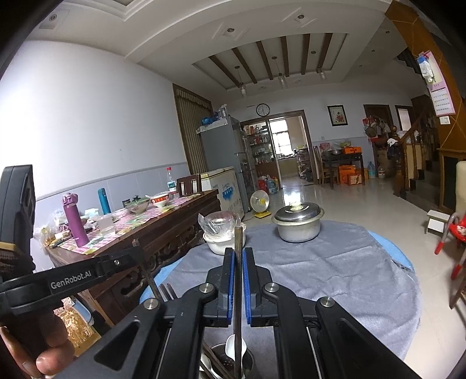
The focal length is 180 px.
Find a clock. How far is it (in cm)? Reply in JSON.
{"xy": [262, 109], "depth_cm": 435.0}
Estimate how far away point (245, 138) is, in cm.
424.0
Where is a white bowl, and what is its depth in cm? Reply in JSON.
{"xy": [217, 247], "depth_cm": 69.1}
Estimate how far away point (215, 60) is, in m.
2.246
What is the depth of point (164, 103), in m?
2.257
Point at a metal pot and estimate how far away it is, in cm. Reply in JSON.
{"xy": [298, 220], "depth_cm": 63.3}
